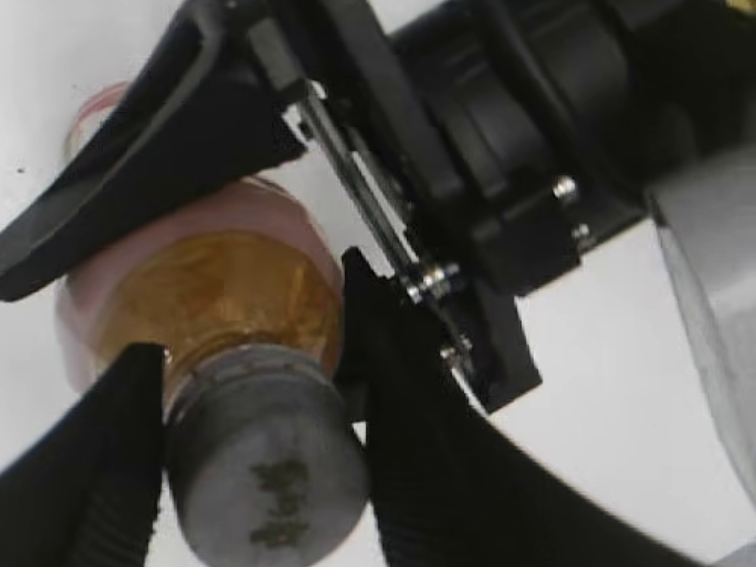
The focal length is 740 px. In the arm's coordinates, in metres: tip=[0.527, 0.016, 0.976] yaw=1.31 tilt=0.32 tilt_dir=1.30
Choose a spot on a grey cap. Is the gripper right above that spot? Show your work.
Grey cap: pixel (268, 492)
Where the gripper would land: (268, 399)
Offset right in the picture ≈ -0.007 m
Offset up in the picture ≈ -0.001 m
Picture right, in the arm's axes = (cos(yaw), sin(yaw)) = (cos(1.31), sin(1.31)) = (0.258, 0.966)
Picture up, in the arm's axes = (-sin(yaw), cos(yaw)) = (-0.966, 0.258)
Move = offset right · picture right + offset up · picture up = -0.007 · (0.258, 0.966) + (-0.001) · (-0.966, 0.258) = (-0.001, -0.007) m
New position = tip + move = (0.527, 0.016) + (-0.001, -0.007) = (0.526, 0.009) m
Distance to move = √((-0.001)² + (-0.007)²) = 0.007 m
Lined up (within 0.02 m)? 0.007 < 0.02, so yes
